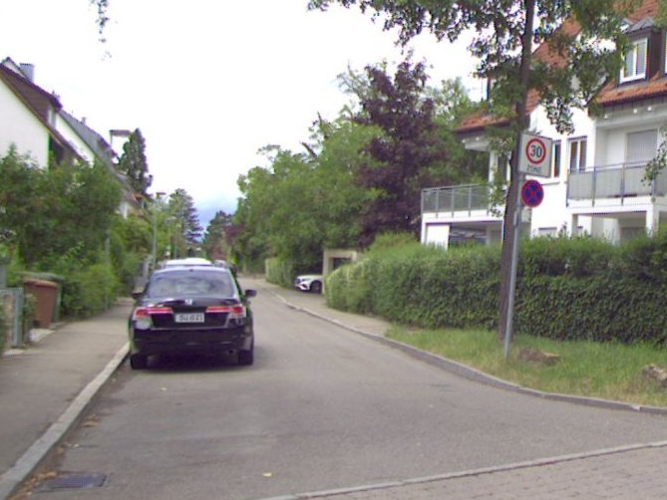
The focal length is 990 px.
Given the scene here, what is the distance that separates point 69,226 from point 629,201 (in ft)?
48.0

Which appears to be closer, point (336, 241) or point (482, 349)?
point (482, 349)

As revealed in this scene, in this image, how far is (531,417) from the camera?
9780 millimetres

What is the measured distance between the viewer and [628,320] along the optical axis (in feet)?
60.0

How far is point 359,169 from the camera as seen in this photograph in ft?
152

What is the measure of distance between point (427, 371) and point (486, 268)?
23.9 feet

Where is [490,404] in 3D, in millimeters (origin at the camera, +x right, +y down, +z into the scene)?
(1743, 1649, 10763)

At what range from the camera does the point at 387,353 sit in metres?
18.3

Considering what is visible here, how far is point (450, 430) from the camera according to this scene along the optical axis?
29.6 feet

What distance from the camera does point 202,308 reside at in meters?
14.4

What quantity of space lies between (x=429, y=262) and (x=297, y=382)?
11.7m

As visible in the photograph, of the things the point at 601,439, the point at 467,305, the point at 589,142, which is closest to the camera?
the point at 601,439

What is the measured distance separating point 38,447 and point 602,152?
25106mm

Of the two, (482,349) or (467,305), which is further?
(467,305)

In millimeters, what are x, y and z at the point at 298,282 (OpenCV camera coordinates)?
(-1770, 1743, 55402)

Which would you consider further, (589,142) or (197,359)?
(589,142)

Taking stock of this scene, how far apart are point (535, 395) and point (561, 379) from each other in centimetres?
71

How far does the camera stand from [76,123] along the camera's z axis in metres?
67.9

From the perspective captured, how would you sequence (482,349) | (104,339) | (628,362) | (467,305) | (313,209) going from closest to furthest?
(628,362), (482,349), (104,339), (467,305), (313,209)

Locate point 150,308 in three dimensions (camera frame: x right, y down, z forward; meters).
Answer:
(-2.56, 0.81, 14.53)

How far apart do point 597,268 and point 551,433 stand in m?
10.9

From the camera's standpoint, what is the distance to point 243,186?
57238 millimetres

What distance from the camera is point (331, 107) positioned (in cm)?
5753
